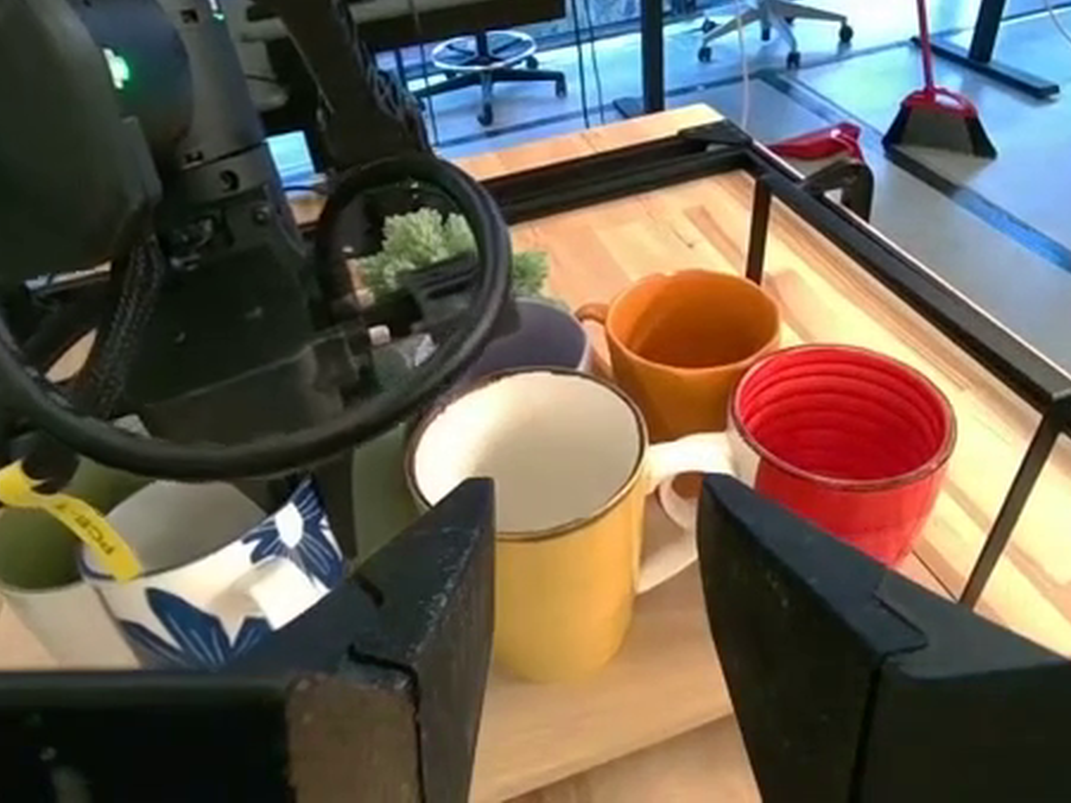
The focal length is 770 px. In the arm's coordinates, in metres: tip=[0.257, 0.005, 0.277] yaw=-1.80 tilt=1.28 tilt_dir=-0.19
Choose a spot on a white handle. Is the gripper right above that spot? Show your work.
White handle: pixel (694, 454)
Going straight down, the gripper lands: below the image
Offset right in the image ≈ 0.040 m
Offset up in the image ≈ 0.164 m
Image right, in the arm's axes = (cos(yaw), sin(yaw)) = (cos(-1.80), sin(-1.80)) = (-0.227, -0.974)
Image up, in the arm's axes = (-sin(yaw), cos(yaw)) = (0.974, -0.227)
Move = offset right × image right + offset up × image up = 0.040 × (-0.227, -0.974) + 0.164 × (0.974, -0.227) = (0.151, -0.076) m
Target = tip + move = (0.257, 0.005) + (0.151, -0.076) = (0.408, -0.071) m
Distance to move = √(0.151² + (-0.076)²) = 0.169 m
Lined up (within 0.02 m)? 0.169 ≥ 0.02, so no
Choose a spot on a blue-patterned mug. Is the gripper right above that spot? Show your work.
Blue-patterned mug: pixel (241, 564)
Going straight down, the gripper lands: below the image
Offset right in the image ≈ -0.123 m
Offset up in the image ≈ 0.091 m
Image right, in the arm's axes = (cos(yaw), sin(yaw)) = (cos(-1.80), sin(-1.80)) = (-0.227, -0.974)
Image up, in the arm's axes = (-sin(yaw), cos(yaw)) = (0.974, -0.227)
Move = offset right × image right + offset up × image up = -0.123 × (-0.227, -0.974) + 0.091 × (0.974, -0.227) = (0.117, 0.099) m
Target = tip + move = (0.257, 0.005) + (0.117, 0.099) = (0.374, 0.104) m
Distance to move = √(0.117² + 0.099²) = 0.153 m
Lined up (within 0.02 m)? 0.153 ≥ 0.02, so no
